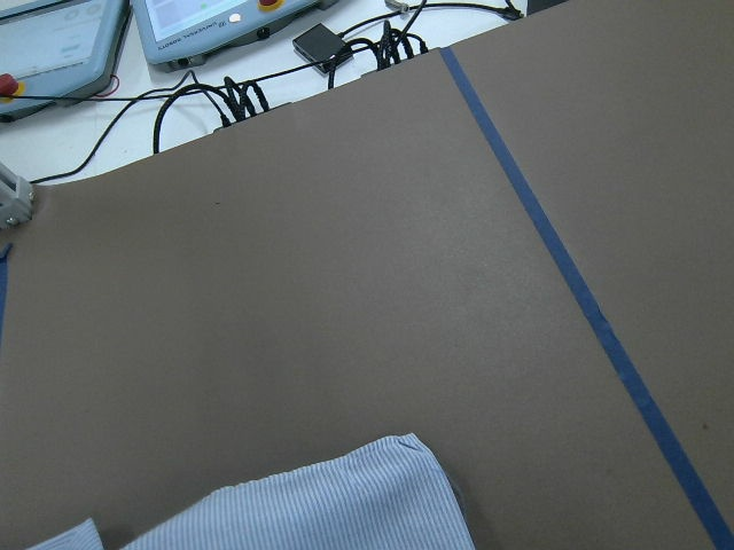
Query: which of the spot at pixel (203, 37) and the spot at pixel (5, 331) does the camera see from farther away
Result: spot at pixel (203, 37)
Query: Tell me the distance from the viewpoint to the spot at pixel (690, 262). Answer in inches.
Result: 12.4
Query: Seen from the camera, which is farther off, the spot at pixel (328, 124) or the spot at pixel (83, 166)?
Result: spot at pixel (83, 166)
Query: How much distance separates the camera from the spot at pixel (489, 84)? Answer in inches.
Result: 16.6
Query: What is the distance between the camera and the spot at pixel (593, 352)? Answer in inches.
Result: 11.9
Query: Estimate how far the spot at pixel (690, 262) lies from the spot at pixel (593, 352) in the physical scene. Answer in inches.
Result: 3.3
